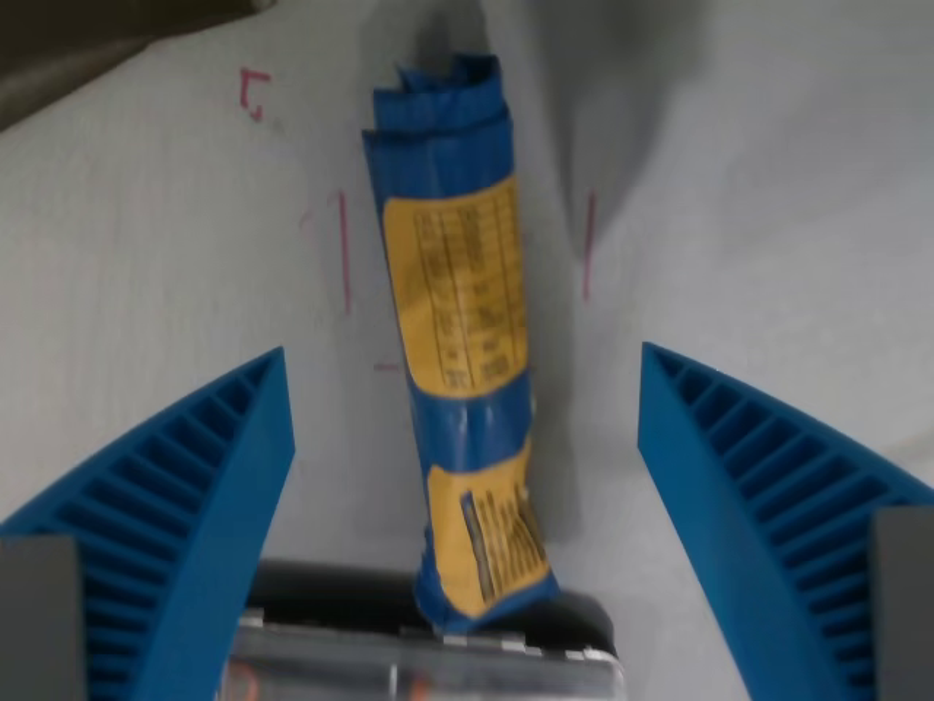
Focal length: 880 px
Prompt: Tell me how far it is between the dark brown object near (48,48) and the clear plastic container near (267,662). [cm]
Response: 17.8 centimetres

